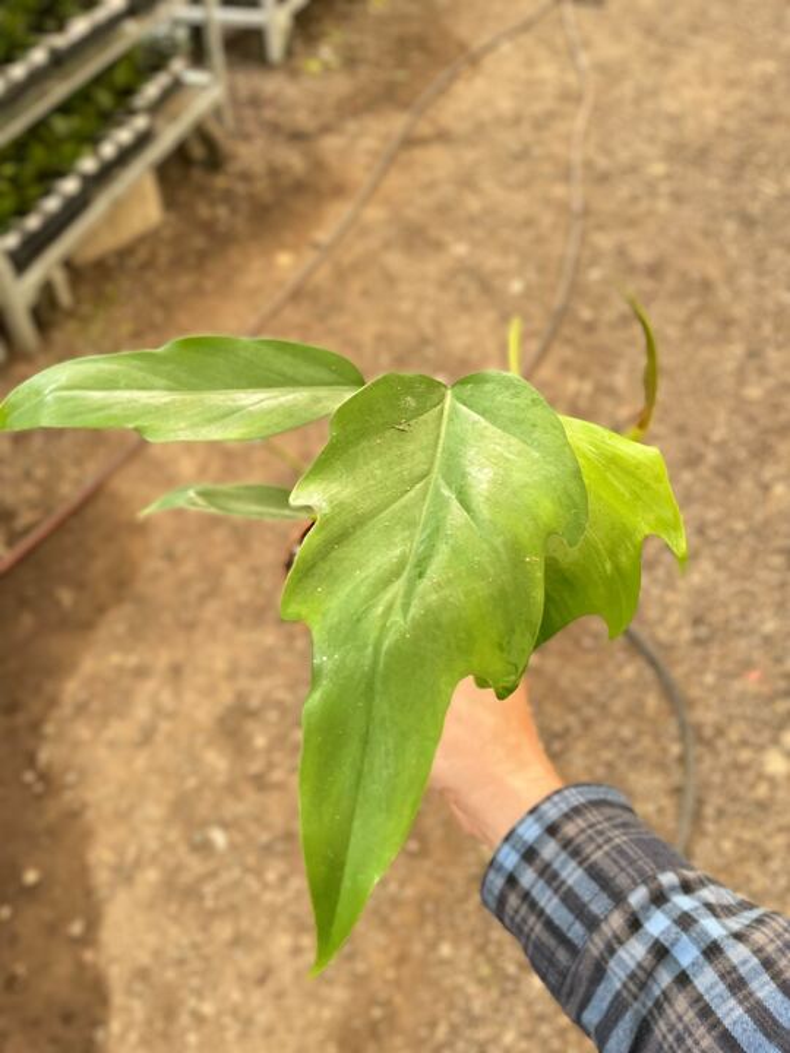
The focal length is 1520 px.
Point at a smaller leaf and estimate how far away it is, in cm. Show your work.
Location: (609, 531)
Endpoints: (542, 642), (632, 443)
Span in the image = √((632 - 542)² + (642 - 443)²) = 218 px
True span ≈ 10.3 cm
Depth = focal length · true span / span in the image = 1520 · 10.3 / 218 = 71.8 cm
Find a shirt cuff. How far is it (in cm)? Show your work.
Location: (569, 873)
Endpoints: (518, 939), (626, 800)
Span in the image = √((626 - 518)² + (939 - 800)²) = 176 px
True span ≈ 9.9 cm
Depth = focal length · true span / span in the image = 1520 · 9.9 / 176 = 85.5 cm
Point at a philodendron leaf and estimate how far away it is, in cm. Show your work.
Location: (414, 600)
Endpoints: (318, 964), (480, 376)
Span in the image = √((480 - 318)² + (964 - 376)²) = 610 px
True span ≈ 26.0 cm
Depth = focal length · true span / span in the image = 1520 · 26.0 / 610 = 64.8 cm
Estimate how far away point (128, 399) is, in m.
0.72
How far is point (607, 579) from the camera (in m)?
0.70
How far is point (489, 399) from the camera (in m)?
0.70
